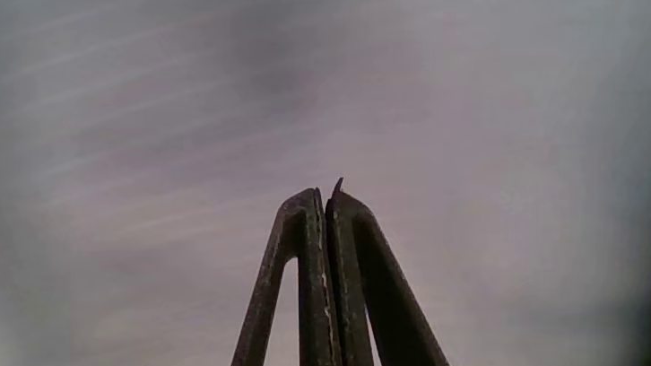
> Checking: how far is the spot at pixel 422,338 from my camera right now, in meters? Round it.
About 0.09 m.
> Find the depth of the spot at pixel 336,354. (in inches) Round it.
About 3 in.
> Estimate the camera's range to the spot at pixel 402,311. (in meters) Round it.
About 0.09 m.
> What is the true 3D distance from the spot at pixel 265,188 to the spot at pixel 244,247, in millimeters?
About 19 mm.
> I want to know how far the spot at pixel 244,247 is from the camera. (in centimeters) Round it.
About 17 cm.
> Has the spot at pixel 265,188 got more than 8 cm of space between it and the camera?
Yes.
